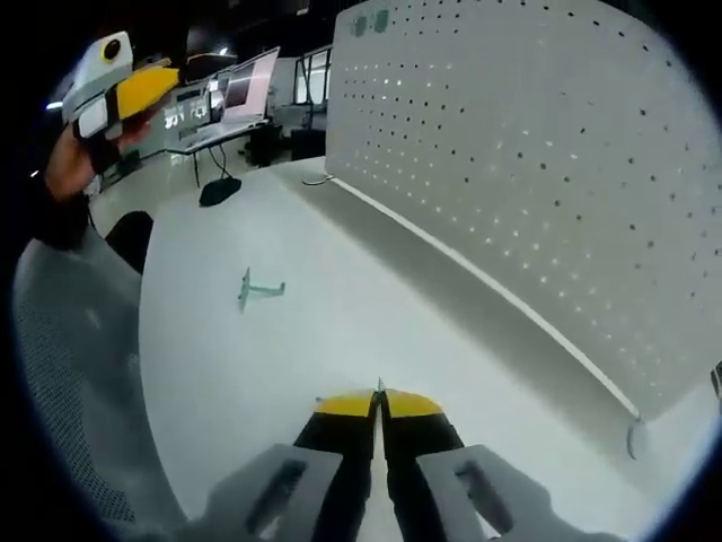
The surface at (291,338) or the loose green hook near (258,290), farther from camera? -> loose green hook near (258,290)
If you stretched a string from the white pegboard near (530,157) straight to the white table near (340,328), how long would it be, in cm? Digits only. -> 23.8
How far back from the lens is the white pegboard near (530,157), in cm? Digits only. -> 16.7
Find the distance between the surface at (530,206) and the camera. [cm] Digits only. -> 19.0
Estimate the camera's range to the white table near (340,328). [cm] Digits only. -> 20.4
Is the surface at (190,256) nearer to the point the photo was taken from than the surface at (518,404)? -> No
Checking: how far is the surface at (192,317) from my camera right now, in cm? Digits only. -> 18.5
